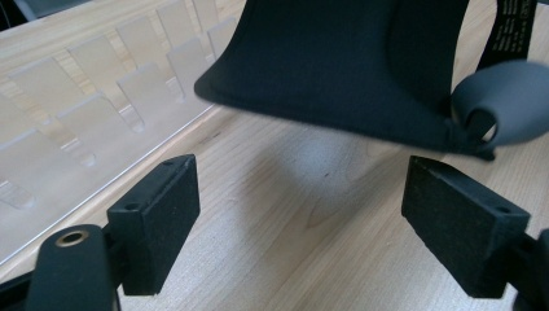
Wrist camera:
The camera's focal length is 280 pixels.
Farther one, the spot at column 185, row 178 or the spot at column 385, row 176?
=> the spot at column 385, row 176
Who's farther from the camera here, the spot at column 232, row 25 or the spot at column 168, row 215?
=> the spot at column 232, row 25
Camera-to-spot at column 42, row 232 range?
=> 7.2 inches
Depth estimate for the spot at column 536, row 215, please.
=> 7.2 inches
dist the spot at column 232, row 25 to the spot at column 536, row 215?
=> 10.1 inches
